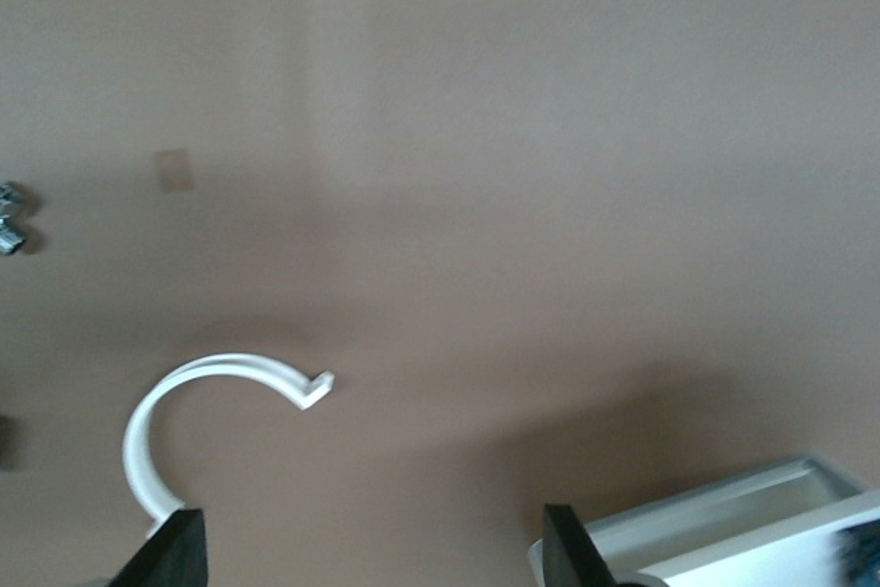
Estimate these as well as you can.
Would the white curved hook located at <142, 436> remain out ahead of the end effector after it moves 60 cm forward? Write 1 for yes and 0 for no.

0

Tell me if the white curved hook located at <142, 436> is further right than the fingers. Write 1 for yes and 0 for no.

0

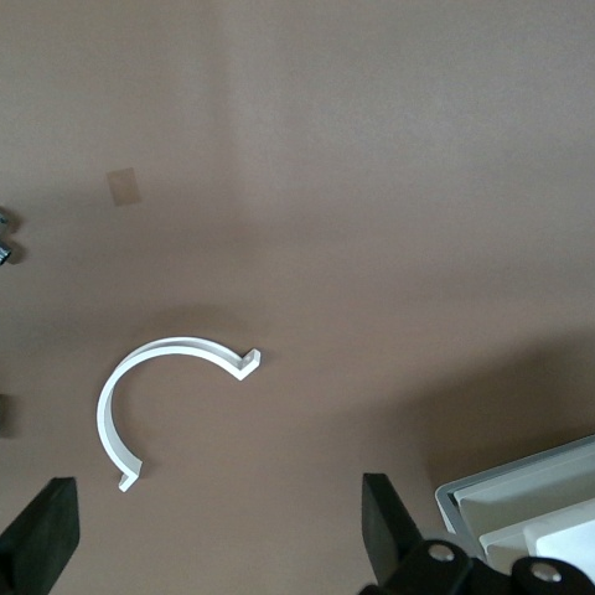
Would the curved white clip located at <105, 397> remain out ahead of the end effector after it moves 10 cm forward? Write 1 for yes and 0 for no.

1

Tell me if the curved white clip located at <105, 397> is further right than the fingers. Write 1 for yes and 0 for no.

0

